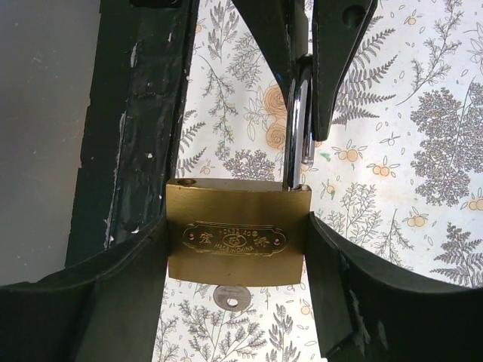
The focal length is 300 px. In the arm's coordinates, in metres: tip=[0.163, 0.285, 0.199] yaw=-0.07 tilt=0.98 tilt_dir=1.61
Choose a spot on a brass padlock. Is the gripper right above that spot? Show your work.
Brass padlock: at (237, 230)
Spot straight below the gripper: (239, 222)
Gap right in the picture ~ 0.001 m
Gap up in the picture ~ -0.004 m
Picture right, in the arm's axes = (cos(yaw), sin(yaw)) = (cos(-0.07), sin(-0.07)) = (0.998, -0.070)
Picture up, in the arm's axes = (-sin(yaw), cos(yaw)) = (0.070, 0.998)
Move = gap right * picture right + gap up * picture up = 0.001 * (0.998, -0.070) + (-0.004) * (0.070, 0.998) = (0.001, -0.004) m
Goal = tip + move = (0.163, 0.285) + (0.001, -0.004) = (0.164, 0.281) m
Distance to move = sqrt(0.001**2 + (-0.004)**2) = 0.004 m
Lined up (within 0.02 m)? 0.004 < 0.02, so yes
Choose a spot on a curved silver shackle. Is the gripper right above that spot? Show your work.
Curved silver shackle: at (299, 139)
Spot straight below the gripper: (239, 222)
Gap right in the picture ~ 0.029 m
Gap up in the picture ~ 0.038 m
Picture right, in the arm's axes = (cos(yaw), sin(yaw)) = (cos(-0.07), sin(-0.07)) = (0.998, -0.070)
Picture up, in the arm's axes = (-sin(yaw), cos(yaw)) = (0.070, 0.998)
Move = gap right * picture right + gap up * picture up = 0.029 * (0.998, -0.070) + 0.038 * (0.070, 0.998) = (0.032, 0.036) m
Goal = tip + move = (0.163, 0.285) + (0.032, 0.036) = (0.195, 0.321) m
Distance to move = sqrt(0.032**2 + 0.036**2) = 0.048 m
Lined up (within 0.02 m)? 0.048 >= 0.02, so no
